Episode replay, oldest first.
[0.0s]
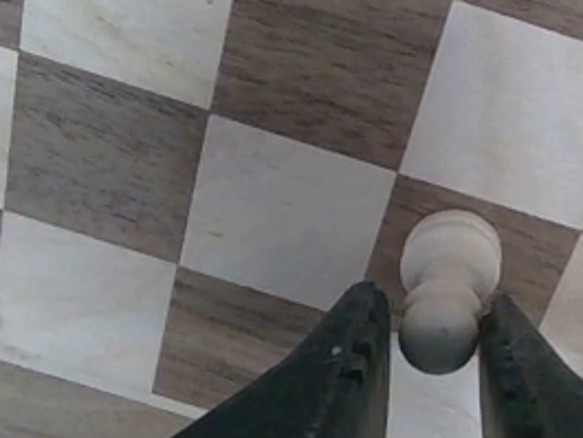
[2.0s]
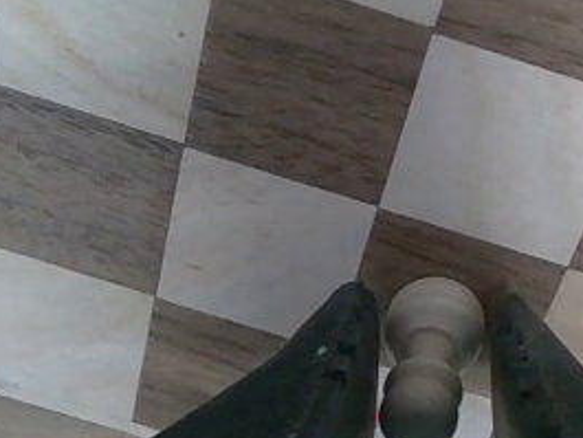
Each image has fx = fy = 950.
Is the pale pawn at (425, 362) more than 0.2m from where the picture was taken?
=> no
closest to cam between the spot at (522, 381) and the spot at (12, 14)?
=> the spot at (522, 381)
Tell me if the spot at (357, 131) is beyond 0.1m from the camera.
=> yes
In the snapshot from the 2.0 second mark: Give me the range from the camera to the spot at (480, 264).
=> 0.146m
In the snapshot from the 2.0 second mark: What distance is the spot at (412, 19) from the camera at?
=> 0.128m
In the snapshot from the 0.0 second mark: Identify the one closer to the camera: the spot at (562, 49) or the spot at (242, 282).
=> the spot at (562, 49)
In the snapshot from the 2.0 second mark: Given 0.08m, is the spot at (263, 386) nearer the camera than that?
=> no
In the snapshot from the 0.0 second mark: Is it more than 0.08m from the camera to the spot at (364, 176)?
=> yes
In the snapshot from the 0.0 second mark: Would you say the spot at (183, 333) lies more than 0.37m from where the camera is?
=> no
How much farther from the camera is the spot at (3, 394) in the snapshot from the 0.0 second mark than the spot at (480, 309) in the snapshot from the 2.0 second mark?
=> 0.043m
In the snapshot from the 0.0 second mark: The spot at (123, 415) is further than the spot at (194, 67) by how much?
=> 0.039m
